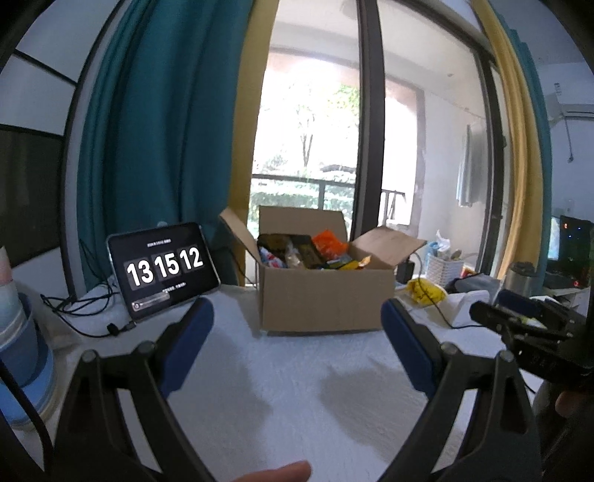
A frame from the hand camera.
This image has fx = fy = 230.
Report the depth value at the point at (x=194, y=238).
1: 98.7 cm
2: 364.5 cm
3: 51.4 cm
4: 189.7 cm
3

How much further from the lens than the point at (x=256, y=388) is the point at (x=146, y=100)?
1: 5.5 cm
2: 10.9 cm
2

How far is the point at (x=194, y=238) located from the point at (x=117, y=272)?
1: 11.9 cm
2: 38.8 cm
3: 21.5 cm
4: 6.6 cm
3

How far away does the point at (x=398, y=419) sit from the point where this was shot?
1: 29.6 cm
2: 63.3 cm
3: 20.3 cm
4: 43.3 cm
3

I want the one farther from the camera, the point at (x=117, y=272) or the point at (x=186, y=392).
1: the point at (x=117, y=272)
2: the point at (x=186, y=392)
1

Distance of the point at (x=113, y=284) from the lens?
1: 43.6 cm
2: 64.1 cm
1

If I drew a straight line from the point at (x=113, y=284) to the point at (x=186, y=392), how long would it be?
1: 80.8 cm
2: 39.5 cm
2

